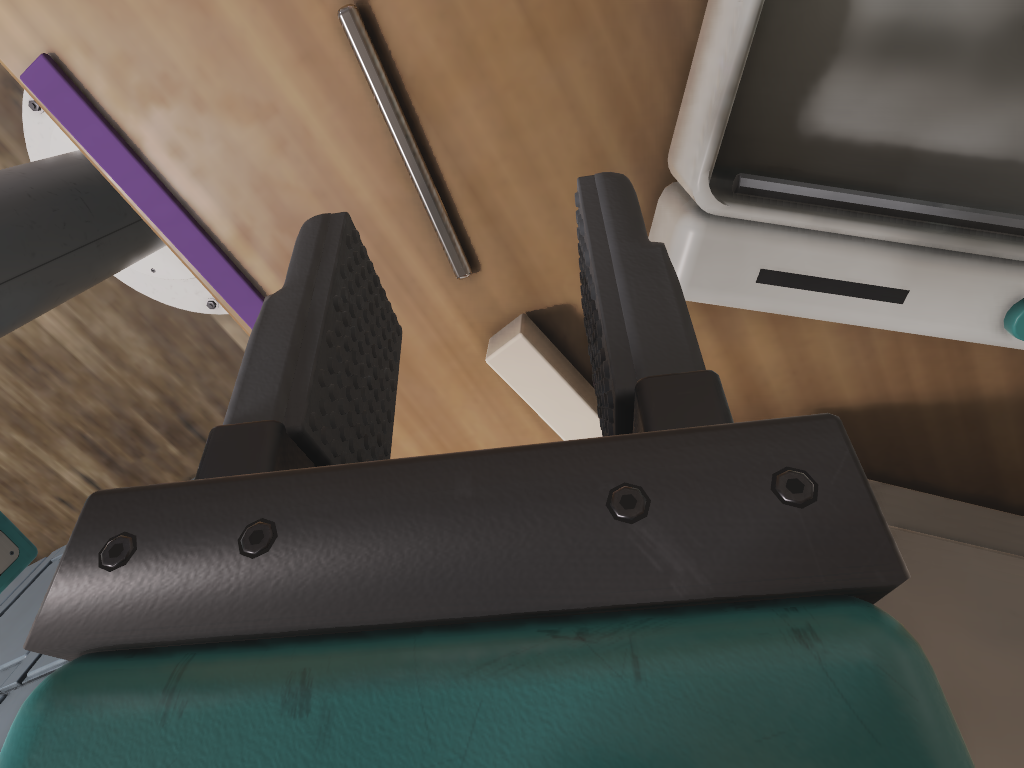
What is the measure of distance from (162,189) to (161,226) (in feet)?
0.063

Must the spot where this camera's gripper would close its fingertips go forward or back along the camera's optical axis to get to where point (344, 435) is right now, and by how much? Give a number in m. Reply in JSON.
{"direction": "back", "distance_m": 0.030}

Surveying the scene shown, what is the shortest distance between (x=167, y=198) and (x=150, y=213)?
0.53 inches

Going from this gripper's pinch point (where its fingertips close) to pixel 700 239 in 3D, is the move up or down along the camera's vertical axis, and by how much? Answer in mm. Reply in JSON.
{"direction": "up", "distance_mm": 29}

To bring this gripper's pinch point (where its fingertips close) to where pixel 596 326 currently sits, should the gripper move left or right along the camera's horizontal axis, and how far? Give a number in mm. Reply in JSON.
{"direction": "right", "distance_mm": 21}

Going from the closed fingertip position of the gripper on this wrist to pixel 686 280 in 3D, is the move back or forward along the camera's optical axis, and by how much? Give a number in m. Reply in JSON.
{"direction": "forward", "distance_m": 0.101}

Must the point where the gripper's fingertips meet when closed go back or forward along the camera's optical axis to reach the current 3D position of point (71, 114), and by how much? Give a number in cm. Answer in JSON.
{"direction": "forward", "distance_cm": 13.4}

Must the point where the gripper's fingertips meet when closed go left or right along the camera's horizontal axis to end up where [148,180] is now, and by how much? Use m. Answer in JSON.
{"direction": "left", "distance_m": 0.168}

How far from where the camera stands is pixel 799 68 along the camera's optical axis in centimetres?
23.0

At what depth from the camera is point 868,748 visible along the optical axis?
47 mm

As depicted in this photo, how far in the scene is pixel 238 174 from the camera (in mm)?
276

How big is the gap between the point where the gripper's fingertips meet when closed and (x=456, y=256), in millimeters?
161

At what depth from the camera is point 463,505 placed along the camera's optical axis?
0.066 meters

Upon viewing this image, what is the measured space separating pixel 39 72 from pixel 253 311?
0.437 ft

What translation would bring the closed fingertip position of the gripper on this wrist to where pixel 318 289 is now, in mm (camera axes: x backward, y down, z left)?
(26, 10, 27)

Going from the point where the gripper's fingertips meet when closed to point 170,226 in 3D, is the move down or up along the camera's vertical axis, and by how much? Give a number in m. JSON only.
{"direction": "up", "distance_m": 0.052}

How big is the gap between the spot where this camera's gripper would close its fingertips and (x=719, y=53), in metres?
0.140

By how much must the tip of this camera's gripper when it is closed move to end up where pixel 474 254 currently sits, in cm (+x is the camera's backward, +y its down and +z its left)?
(-16.2, -3.9, 1.1)

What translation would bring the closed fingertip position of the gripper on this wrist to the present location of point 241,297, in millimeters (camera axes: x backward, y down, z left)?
(-178, -19, 137)

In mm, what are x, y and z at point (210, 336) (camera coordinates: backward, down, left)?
(-1273, -106, 671)
